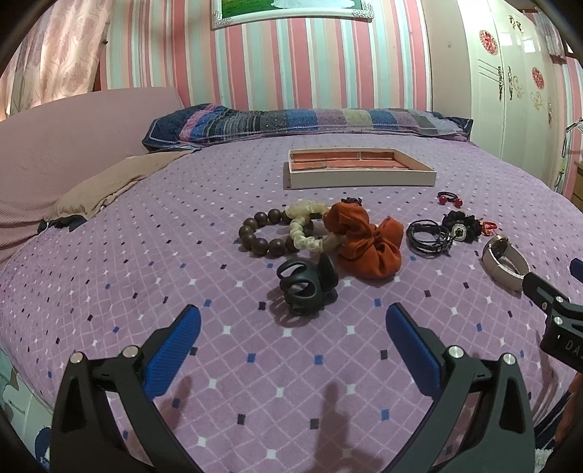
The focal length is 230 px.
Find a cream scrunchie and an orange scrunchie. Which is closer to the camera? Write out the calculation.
Cream scrunchie: pixel (300, 211), depth: about 26.2 cm
Orange scrunchie: pixel (369, 253), depth: about 21.0 cm
Depths: 21.0 < 26.2
Answer: orange scrunchie
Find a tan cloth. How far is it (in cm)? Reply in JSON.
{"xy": [126, 174], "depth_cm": 67.8}
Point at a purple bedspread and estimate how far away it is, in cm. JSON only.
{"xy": [268, 393], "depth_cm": 13.4}
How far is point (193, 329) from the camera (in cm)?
9.9
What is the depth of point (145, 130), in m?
1.138
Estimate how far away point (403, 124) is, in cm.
112.6
